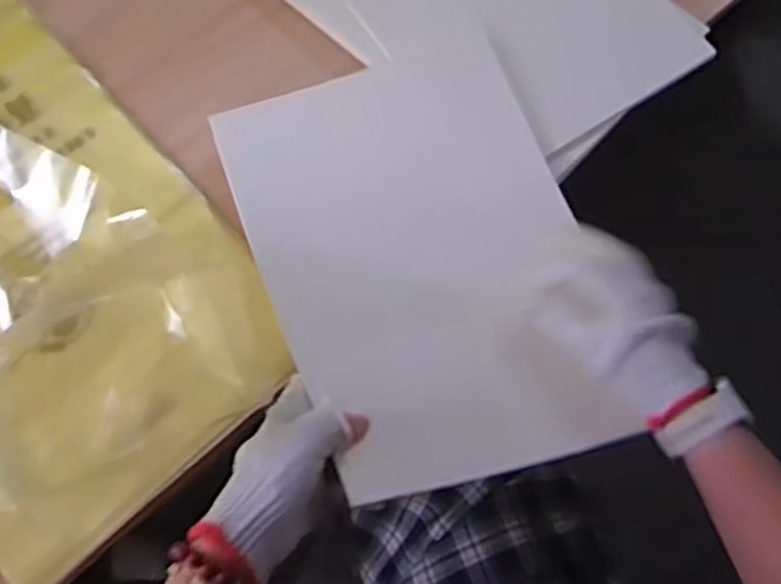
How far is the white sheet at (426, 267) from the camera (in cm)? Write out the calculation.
Edges: (351, 74), (505, 473)
Physical span: about 34.2 cm
Span in pixels = sqrt((505 - 351)^2 + (473 - 74)^2) = 428 px
Focal length: about 790 px
Distance = focal length * physical span / span in pixels = 790 * 34.2 / 428 = 63.1 cm
